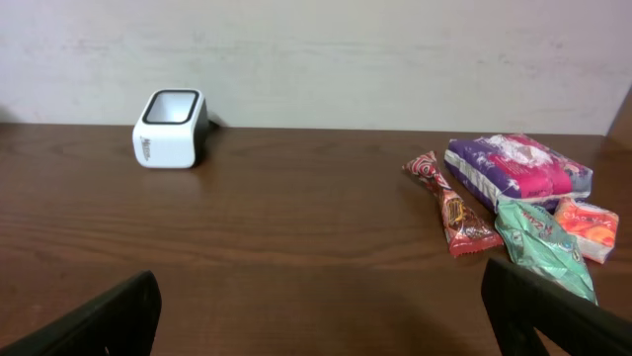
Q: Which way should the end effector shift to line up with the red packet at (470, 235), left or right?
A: Right
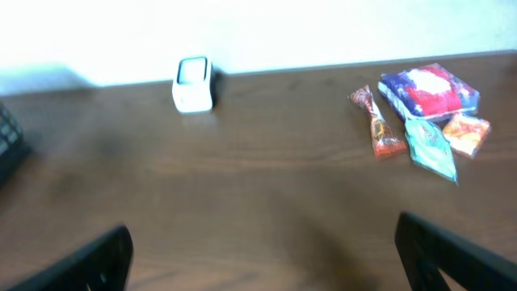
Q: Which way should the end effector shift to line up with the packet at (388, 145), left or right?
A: Right
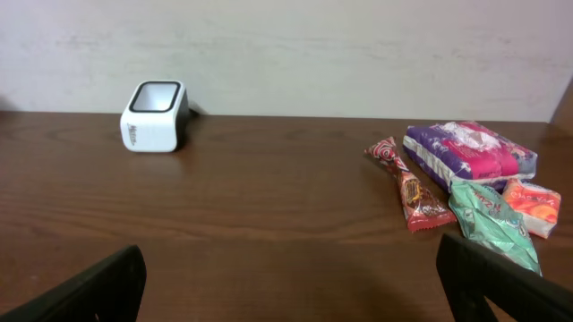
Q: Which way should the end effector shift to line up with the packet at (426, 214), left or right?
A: Right
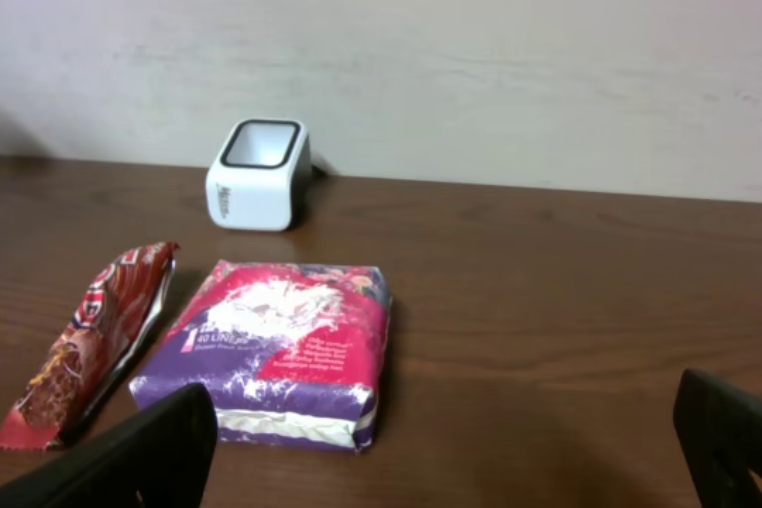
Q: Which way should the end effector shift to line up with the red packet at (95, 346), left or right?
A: Left
